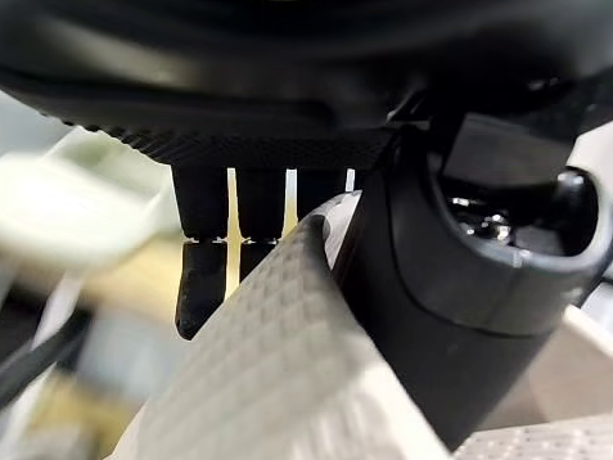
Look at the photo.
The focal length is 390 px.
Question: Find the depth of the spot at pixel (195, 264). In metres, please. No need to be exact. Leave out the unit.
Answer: 0.15

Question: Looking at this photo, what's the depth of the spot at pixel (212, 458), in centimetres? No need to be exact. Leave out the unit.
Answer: 6

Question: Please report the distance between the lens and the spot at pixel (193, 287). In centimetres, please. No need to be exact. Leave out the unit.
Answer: 15

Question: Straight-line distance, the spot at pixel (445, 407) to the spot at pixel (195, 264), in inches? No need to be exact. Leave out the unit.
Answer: 4

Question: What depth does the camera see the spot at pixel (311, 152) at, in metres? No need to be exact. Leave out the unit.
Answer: 0.08

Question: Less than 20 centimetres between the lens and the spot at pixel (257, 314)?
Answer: Yes.

